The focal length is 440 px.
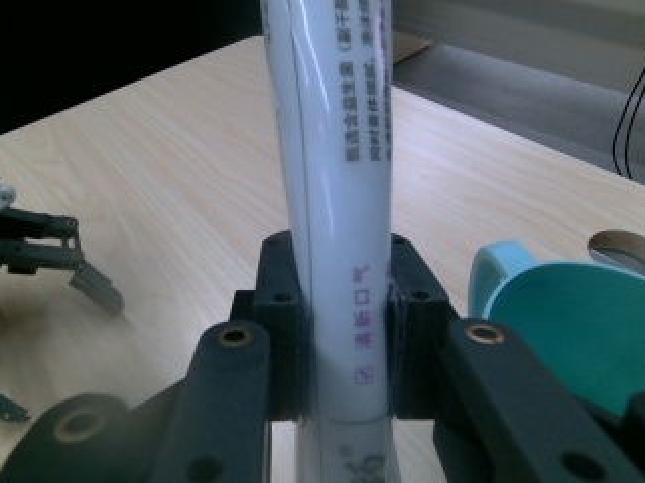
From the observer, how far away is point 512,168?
394 mm

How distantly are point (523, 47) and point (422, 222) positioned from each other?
50.80 inches

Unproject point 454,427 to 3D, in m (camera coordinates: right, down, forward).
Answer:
(0.021, 0.031, 0.073)

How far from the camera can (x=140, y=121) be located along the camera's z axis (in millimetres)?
494

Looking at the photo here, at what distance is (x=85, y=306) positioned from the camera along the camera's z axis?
30.6 cm

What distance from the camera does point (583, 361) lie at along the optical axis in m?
0.21

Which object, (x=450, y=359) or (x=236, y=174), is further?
(x=236, y=174)

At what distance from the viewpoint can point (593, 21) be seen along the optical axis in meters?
1.20

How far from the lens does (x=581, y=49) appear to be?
4.132ft

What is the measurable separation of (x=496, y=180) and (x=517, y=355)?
34.4 centimetres

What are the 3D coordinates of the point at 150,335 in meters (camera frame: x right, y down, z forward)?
(-0.116, 0.063, 0.287)

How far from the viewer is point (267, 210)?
37.2cm

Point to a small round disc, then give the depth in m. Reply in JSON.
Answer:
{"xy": [629, 254], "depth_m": 0.336}

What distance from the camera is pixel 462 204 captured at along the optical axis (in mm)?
366

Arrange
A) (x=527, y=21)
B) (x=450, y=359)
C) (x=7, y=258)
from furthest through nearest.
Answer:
(x=527, y=21), (x=7, y=258), (x=450, y=359)

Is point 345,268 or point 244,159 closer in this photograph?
point 345,268

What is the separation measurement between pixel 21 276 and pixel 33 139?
9.03 inches

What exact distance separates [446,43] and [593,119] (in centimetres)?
54.0
